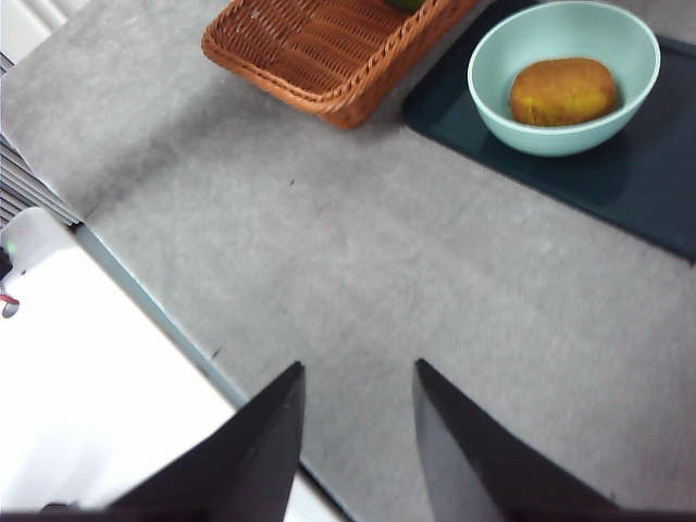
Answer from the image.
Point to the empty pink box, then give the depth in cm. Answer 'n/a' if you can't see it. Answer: n/a
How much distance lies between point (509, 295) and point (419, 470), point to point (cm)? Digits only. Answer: 12.6
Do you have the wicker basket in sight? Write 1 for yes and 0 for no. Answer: 1
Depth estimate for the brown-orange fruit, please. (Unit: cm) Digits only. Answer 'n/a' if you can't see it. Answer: 33.2
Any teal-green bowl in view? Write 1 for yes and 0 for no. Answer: 1
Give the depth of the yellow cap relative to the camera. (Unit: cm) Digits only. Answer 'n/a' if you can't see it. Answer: n/a
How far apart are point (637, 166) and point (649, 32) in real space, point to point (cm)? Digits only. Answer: 8.7
